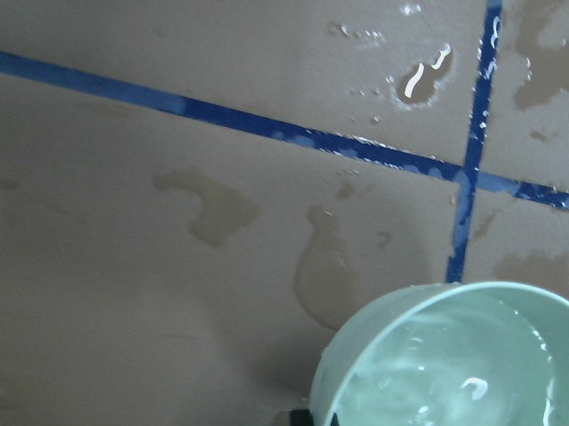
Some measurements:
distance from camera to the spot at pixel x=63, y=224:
196 mm.
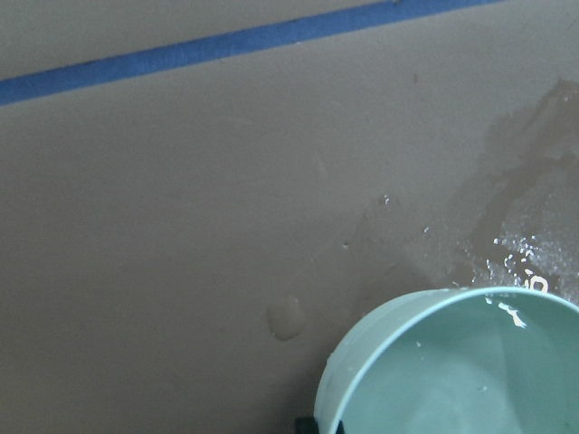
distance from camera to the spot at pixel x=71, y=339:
182 mm.
